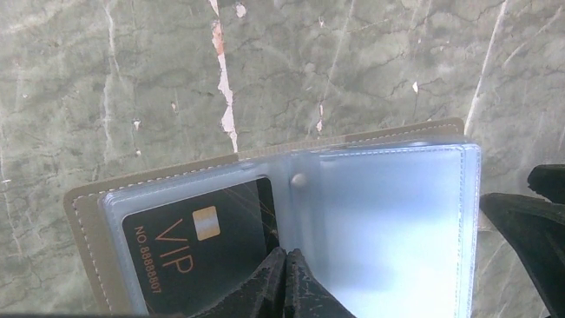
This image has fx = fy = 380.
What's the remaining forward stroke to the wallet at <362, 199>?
1.4 centimetres
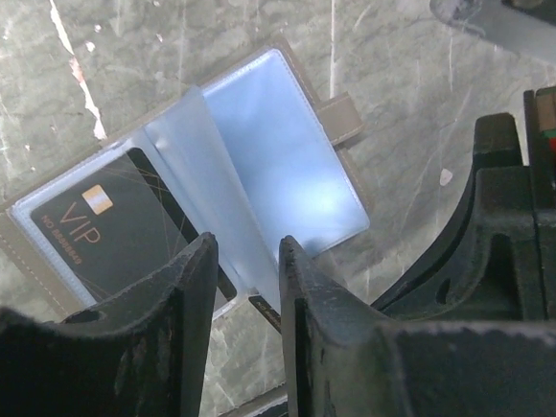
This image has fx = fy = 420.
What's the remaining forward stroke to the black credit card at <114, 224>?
2.9 centimetres
